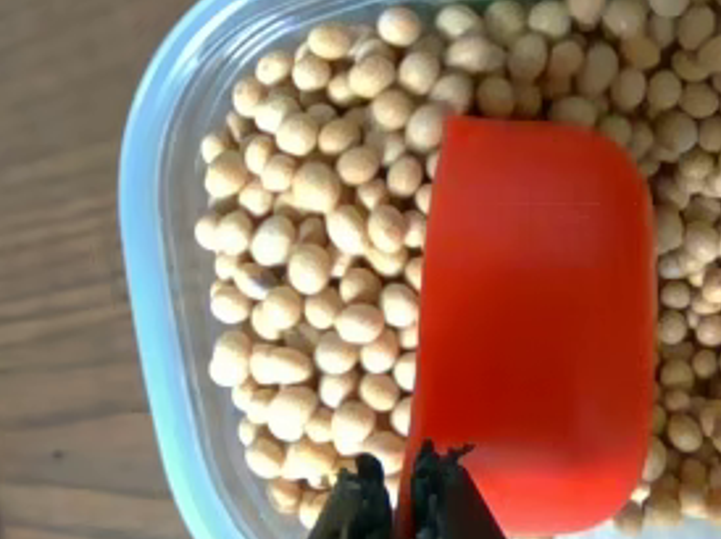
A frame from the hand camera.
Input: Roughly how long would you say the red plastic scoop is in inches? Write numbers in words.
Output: Two inches.
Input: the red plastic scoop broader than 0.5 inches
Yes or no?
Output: Yes.
